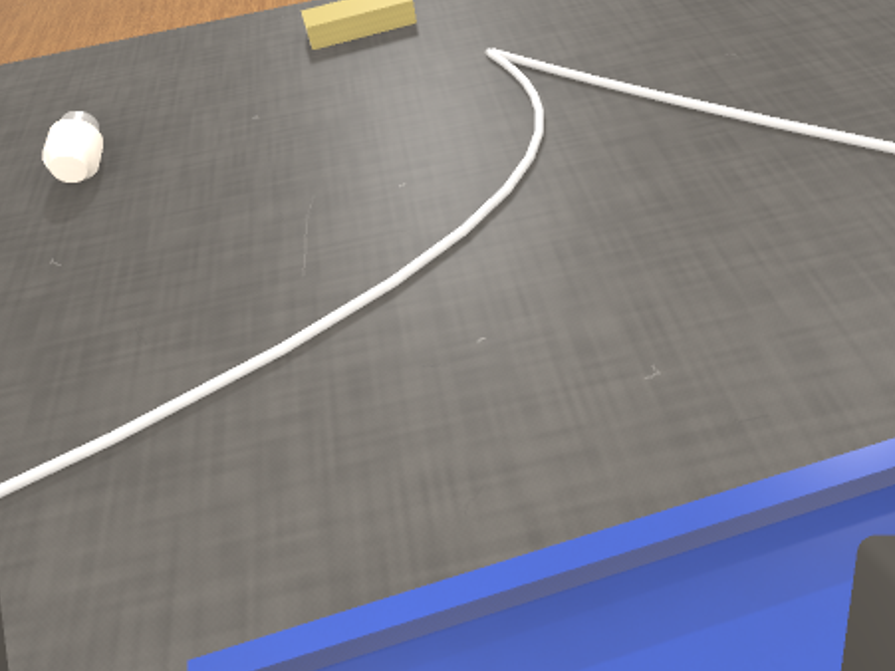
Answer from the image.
[request] The gripper needs to line up with the plug at (74, 147); what side-to-side move does that take, in m? No need to be exact.
[reply] left 0.16
[request] The gripper needs to line up with the block at (358, 16); what side-to-side move does that take, in m? No need to be exact.
[reply] left 0.04
[request] The gripper needs to line up with pixel (639, 167); what side-to-side move does that take, in m? No need to be exact.
[reply] right 0.08
[request] State the up/down offset of the block at (358, 16) from the gripper's pointing line in the gripper frame. Use m. No need to be exact.
[reply] up 0.12
